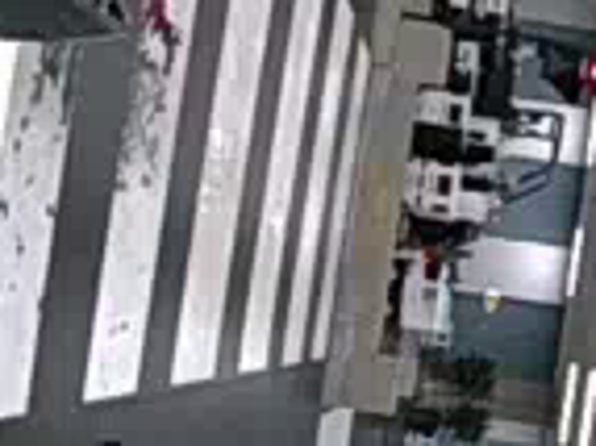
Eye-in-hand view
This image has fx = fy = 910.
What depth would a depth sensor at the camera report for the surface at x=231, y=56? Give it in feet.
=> 12 ft.
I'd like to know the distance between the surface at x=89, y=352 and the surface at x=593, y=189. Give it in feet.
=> 33 ft.
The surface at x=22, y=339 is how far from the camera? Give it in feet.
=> 7 ft.
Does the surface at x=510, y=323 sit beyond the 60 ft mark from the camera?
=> No.
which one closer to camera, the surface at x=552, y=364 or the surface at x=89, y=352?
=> The surface at x=89, y=352.
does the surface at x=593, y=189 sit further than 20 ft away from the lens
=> Yes.
